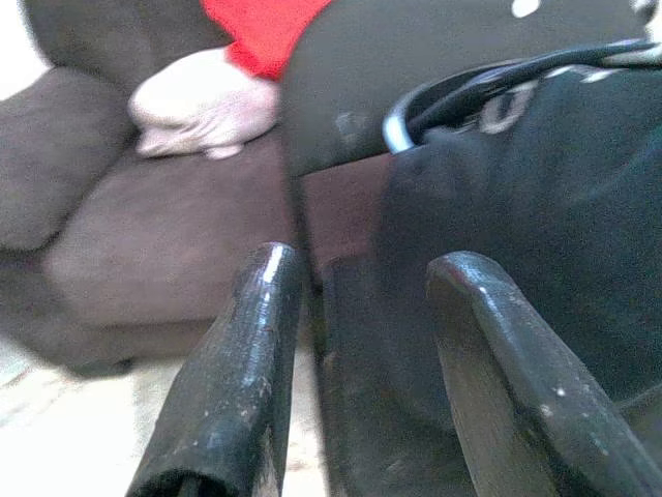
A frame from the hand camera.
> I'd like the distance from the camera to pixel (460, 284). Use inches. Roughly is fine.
Looks like 3 inches.
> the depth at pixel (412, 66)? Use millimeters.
Roughly 451 millimeters from the viewpoint.
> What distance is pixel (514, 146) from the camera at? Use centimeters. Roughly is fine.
Somewhere near 21 centimeters.
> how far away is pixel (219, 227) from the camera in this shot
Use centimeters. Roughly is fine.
That's 69 centimeters.
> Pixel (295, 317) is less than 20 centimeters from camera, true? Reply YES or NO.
YES
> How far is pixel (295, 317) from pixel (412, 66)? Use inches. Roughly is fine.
Roughly 17 inches.
